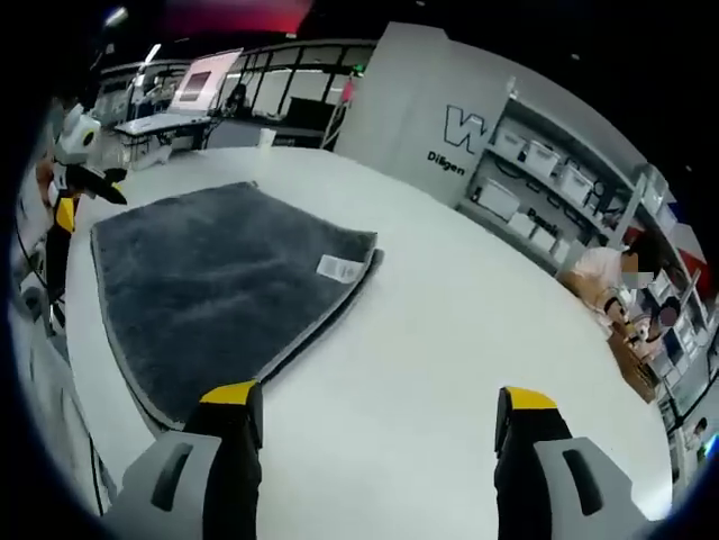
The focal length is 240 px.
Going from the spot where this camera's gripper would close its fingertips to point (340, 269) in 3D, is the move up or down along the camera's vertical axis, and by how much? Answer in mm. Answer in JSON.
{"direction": "up", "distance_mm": 67}

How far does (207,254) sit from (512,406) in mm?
309

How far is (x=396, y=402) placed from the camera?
0.195 metres

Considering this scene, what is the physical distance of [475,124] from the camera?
6.732 feet

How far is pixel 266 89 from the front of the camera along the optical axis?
3.278m

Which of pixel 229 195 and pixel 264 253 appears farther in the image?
pixel 229 195

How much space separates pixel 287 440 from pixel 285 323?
0.343 feet

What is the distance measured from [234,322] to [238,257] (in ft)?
0.327

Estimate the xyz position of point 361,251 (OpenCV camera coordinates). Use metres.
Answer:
(-0.016, -0.037, 0.313)

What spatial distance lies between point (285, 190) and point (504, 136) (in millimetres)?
2099

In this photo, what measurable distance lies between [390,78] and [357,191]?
2550 millimetres

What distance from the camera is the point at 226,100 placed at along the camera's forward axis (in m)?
2.136

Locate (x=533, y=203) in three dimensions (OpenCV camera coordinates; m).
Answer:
(1.755, -0.838, 2.096)

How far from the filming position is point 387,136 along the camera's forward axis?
2426 mm

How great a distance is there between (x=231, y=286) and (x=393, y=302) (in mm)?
199

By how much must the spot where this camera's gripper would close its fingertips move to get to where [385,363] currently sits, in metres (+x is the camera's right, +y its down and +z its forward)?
(0.001, 0.029, 0.099)

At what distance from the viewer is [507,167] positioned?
6.830ft

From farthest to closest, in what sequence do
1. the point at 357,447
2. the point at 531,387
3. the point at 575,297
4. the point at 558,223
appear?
the point at 558,223 > the point at 575,297 > the point at 531,387 > the point at 357,447

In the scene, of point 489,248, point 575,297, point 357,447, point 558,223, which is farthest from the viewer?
point 558,223

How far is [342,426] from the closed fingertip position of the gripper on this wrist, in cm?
7.7

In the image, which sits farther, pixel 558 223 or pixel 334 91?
pixel 334 91

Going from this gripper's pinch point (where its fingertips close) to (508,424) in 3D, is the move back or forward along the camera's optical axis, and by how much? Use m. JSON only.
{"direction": "back", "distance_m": 0.055}

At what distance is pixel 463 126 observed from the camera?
2.120 metres

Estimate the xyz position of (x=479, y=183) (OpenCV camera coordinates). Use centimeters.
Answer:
(106.8, -96.3, 210.3)

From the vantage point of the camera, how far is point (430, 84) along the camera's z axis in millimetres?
1992

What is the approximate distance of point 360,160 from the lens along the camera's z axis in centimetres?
264.4
